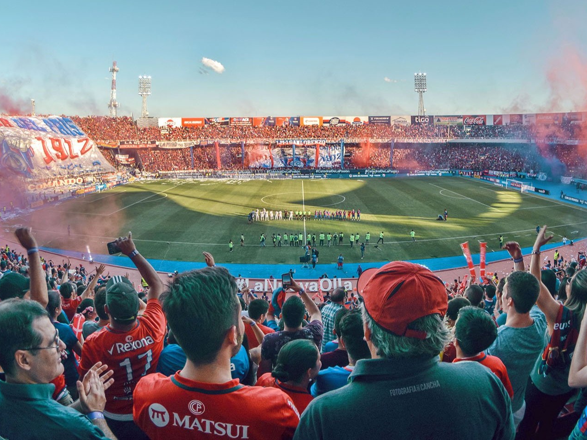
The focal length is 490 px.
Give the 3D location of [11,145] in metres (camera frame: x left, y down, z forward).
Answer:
(23.19, -6.17, 40.48)

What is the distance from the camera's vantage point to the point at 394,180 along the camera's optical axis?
6708 cm

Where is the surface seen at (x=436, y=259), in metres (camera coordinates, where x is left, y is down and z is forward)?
(-8.60, 2.36, 29.25)

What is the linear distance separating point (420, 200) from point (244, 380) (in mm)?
46152

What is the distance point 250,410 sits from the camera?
2.72 metres

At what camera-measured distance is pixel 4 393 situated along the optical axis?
295 cm

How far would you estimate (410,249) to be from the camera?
3103 centimetres

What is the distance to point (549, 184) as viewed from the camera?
198 feet

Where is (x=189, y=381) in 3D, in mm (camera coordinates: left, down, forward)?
(587, 918, 2773)

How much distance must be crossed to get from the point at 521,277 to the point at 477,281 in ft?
54.2

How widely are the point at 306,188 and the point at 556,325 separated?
179ft

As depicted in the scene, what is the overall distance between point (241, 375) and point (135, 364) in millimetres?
1007

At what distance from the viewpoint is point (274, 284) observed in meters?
24.4

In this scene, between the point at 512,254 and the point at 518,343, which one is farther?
the point at 512,254

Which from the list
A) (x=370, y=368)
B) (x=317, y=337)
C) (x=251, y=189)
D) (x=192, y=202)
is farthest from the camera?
(x=251, y=189)

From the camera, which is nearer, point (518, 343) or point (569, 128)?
point (518, 343)

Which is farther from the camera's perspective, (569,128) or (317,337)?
(569,128)

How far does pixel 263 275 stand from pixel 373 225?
13.5 m

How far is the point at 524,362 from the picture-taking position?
14.8 feet

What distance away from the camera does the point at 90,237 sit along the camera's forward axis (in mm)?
35155

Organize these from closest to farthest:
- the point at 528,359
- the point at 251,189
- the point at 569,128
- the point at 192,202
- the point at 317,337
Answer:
the point at 528,359
the point at 317,337
the point at 192,202
the point at 251,189
the point at 569,128

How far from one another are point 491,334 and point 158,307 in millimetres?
3191

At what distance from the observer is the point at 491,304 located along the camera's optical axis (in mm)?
10237
